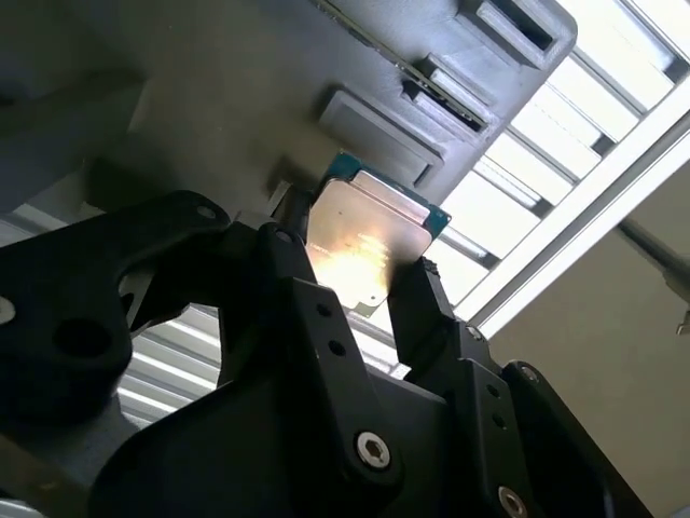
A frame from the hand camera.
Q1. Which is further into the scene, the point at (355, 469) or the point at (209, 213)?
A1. the point at (209, 213)

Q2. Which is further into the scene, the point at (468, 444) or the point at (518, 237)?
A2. the point at (518, 237)

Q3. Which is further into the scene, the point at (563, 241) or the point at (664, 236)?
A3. the point at (664, 236)

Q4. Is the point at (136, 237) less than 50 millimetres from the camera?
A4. nope

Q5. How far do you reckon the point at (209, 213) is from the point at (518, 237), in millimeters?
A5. approx. 182 millimetres

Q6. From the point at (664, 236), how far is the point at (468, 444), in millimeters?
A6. approx. 545 millimetres

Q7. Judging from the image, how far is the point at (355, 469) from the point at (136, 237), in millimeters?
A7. approx. 61 millimetres

